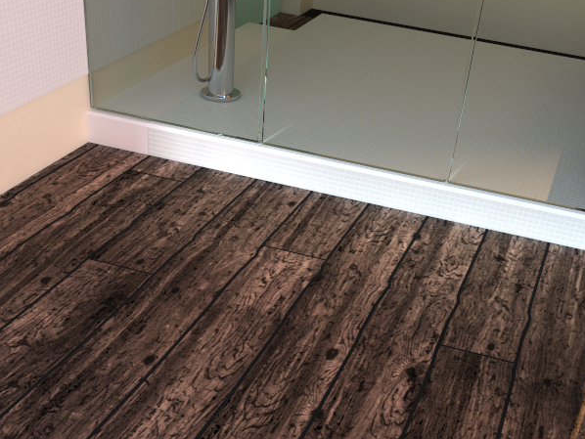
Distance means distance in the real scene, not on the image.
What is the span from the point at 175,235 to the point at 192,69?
650 millimetres

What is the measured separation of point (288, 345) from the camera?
2.27 metres

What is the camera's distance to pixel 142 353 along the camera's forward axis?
222 cm

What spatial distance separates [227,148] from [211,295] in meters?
0.83

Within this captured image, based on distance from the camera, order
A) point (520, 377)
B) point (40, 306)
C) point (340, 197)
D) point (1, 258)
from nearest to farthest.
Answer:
point (520, 377), point (40, 306), point (1, 258), point (340, 197)

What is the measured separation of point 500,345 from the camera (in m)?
2.32

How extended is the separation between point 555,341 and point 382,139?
946 millimetres

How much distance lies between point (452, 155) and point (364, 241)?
0.42 meters

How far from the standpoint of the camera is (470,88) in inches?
108

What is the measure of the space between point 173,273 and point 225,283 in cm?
16

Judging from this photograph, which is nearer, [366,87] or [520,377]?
[520,377]

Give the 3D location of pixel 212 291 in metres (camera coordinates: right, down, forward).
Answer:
(-0.22, 0.21, 2.48)

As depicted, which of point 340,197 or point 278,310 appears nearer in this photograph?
point 278,310

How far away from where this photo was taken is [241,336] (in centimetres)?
230

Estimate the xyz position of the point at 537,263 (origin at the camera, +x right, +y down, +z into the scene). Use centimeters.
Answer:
(79, 14, 273)

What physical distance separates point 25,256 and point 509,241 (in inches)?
59.6

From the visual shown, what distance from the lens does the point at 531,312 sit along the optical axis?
2.48 metres

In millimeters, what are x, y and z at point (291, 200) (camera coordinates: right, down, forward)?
(-4, -64, 3022)

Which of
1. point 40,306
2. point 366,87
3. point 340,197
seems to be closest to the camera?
point 40,306

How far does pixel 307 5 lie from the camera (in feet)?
9.23

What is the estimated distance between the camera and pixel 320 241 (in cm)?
278

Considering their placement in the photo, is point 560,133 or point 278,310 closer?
point 278,310

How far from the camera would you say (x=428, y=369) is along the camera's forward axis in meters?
2.22
